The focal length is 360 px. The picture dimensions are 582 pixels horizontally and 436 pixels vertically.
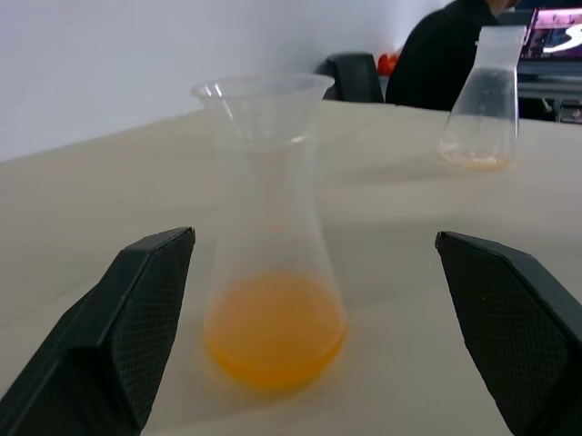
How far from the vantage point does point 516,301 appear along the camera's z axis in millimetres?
68

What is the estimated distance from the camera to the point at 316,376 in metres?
0.187

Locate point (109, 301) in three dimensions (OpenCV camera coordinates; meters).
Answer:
(-0.031, 0.014, 0.061)

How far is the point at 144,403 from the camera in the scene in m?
0.068

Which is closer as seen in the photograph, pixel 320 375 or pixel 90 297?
pixel 90 297

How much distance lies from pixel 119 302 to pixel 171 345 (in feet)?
0.088

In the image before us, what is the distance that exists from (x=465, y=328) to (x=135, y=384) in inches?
2.88

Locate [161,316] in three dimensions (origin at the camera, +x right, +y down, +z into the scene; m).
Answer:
(-0.028, 0.021, 0.076)

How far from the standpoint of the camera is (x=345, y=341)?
8.00 inches

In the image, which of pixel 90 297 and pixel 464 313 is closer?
pixel 90 297

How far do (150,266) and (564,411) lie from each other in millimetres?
77

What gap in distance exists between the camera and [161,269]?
7.6 cm

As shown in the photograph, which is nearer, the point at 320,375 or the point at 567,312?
the point at 567,312

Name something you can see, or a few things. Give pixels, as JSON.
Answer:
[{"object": "funnel", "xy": [262, 94]}]

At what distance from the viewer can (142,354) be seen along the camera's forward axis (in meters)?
0.067

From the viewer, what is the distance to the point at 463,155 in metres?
0.444

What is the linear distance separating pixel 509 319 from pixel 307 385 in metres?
0.134

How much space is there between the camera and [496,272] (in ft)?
0.242
